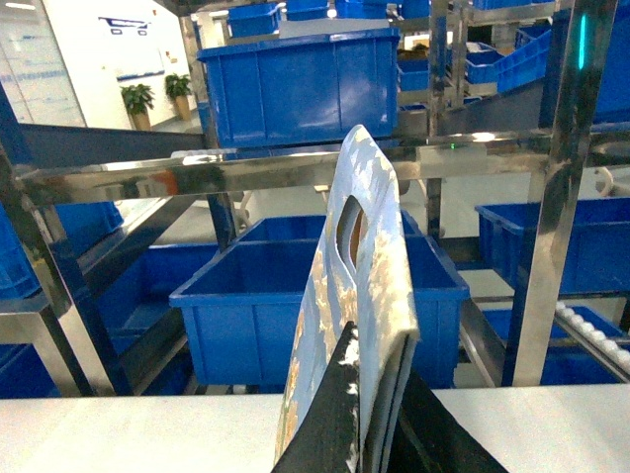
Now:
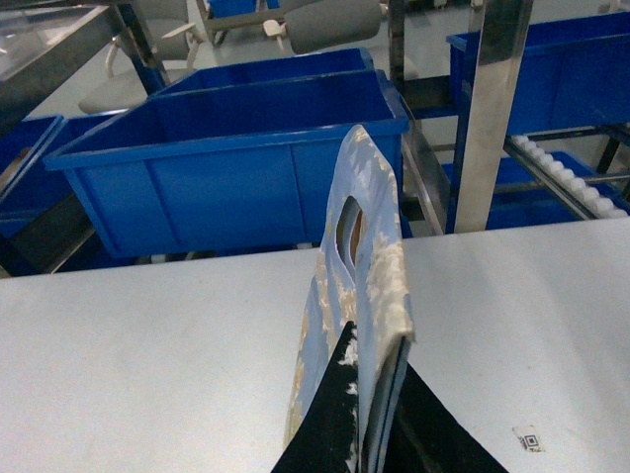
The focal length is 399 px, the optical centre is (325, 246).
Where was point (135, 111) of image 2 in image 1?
[226, 256]
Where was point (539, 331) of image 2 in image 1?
out of view
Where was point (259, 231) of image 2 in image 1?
hidden
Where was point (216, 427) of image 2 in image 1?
out of view
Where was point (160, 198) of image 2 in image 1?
[258, 336]
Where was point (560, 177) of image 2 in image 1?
[592, 337]
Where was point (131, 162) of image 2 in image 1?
[241, 306]
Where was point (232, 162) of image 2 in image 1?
hidden
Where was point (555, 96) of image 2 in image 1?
[576, 265]
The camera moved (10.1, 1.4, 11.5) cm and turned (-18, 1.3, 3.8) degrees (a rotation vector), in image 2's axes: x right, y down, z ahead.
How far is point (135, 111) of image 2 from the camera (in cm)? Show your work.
In image 1: (226, 256)
Lens distortion: small
Corrected for the turn = (226, 256) rotated by (18, -1.3, -3.8) degrees = (209, 134)
Disparity in x = 209 - 135 = 74 px
Pixels from centre = 209 - 325 = -116 px
Depth = (focal length * move right - pixels from centre * move ahead) / disparity = (399 * 10.1 - (-116) * 11.5) / 74 = (4029.9 - (-1334)) / 74 = 5363.9 / 74 = 72.5 cm
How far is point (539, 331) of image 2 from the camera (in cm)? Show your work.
In image 1: out of view, so can't triangulate
Depth by eye: about 36.9 cm
